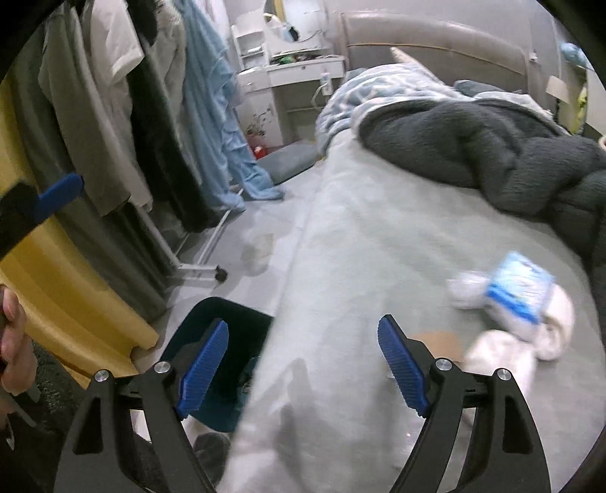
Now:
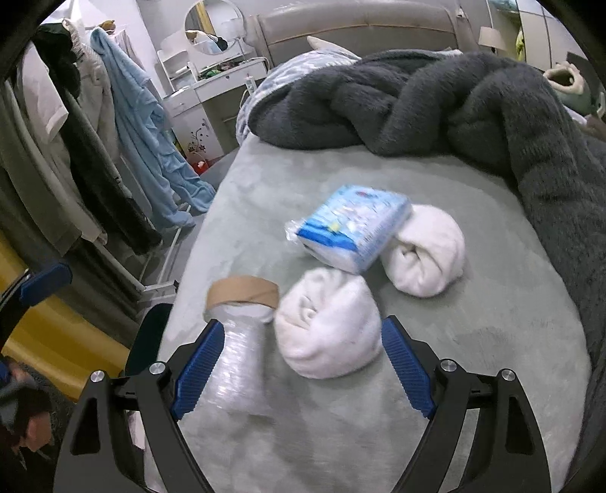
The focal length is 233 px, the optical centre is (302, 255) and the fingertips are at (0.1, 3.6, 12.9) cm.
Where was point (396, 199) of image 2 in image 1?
[548, 278]
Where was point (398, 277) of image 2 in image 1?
[537, 343]
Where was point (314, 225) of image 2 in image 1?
[504, 290]
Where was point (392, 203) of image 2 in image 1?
[547, 282]
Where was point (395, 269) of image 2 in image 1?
[537, 336]
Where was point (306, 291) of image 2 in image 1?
[493, 352]
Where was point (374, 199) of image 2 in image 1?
[536, 275]
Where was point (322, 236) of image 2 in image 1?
[508, 303]
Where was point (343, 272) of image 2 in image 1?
[520, 339]
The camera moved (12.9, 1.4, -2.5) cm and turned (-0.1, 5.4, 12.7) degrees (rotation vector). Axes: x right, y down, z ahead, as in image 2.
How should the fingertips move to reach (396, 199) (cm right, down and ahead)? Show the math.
Same point in image 1: (548, 278)
Lens distortion: too large to triangulate
Estimated depth ≈ 15.2 cm
Right of the camera ≈ 6.6 cm
Down from the camera ≈ -3.9 cm
From the fingertips = (right, down, depth) - fingertips = (6.6, -3.9, 15.2) - (0.1, 3.6, 12.9) = (6.5, -7.5, 2.3) cm
Between the fingers? no
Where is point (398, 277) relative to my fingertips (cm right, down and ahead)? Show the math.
Same point in image 1: (537, 343)
Lens distortion: too large to triangulate
Estimated depth ≈ 15.0 cm
Right of the camera ≈ 6.6 cm
Down from the camera ≈ 1.5 cm
From the fingertips = (right, down, depth) - fingertips = (6.6, 1.5, 15.0) - (0.1, 3.6, 12.9) = (6.5, -2.1, 2.1) cm
Between the fingers? no
